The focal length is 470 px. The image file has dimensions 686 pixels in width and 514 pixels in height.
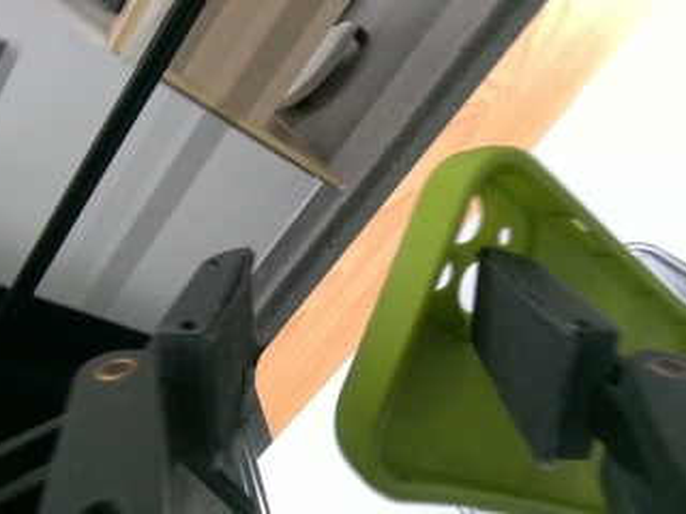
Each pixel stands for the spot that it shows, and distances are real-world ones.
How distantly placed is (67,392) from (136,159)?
0.590 m

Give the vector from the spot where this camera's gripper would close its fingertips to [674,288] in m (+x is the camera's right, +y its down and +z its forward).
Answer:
(0.084, 0.001, 0.013)

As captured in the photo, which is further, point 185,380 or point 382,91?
point 382,91

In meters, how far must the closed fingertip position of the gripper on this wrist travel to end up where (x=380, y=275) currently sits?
0.234

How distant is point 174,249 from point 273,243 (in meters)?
0.305

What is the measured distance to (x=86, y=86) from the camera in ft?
3.366

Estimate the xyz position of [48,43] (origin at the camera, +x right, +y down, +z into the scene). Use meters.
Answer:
(-0.632, -0.457, 0.956)

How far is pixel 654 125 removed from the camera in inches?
9.11

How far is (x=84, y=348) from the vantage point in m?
1.102

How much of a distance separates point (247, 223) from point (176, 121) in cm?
37.2

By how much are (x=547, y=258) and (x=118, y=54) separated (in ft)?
3.790

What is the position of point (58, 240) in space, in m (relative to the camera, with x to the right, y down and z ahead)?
(-0.571, -0.032, 0.901)

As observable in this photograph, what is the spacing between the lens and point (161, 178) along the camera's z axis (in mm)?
1212

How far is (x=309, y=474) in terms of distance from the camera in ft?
0.985

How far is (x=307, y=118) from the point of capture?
179.8 centimetres

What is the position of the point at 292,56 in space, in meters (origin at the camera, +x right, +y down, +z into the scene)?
(-0.135, -0.529, 1.219)

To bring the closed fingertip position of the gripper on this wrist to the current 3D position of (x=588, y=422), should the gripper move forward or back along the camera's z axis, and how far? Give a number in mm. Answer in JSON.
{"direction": "back", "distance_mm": 40}

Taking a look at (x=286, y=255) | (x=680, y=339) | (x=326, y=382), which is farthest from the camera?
(x=286, y=255)

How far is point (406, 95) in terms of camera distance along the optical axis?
1.437 metres

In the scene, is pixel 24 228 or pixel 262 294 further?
pixel 262 294

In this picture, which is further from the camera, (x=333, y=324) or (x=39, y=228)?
(x=39, y=228)

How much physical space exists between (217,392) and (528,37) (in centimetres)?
34.8

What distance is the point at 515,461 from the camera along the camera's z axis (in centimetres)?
10.9

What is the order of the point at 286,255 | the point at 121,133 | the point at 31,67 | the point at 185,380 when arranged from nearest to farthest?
the point at 185,380, the point at 121,133, the point at 31,67, the point at 286,255

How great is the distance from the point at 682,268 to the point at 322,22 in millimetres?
1246

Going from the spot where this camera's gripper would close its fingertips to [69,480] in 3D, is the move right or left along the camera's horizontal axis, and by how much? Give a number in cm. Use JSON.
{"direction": "left", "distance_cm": 3.4}

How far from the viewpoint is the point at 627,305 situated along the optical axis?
0.131 meters
